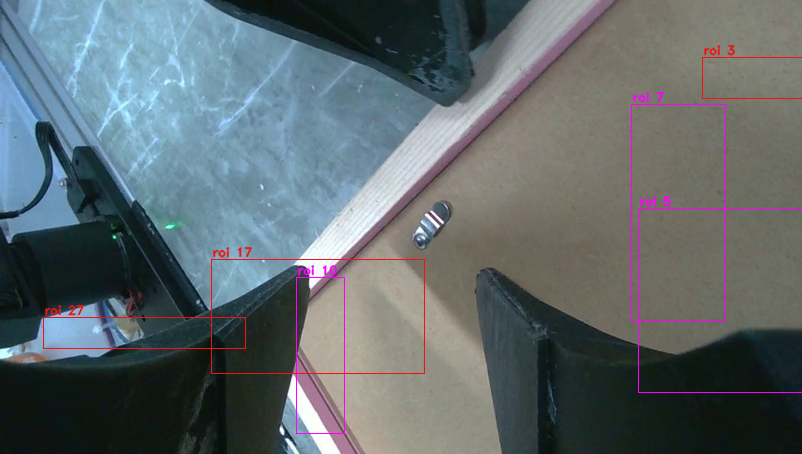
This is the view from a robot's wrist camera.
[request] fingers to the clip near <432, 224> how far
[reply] approx 2.7 cm
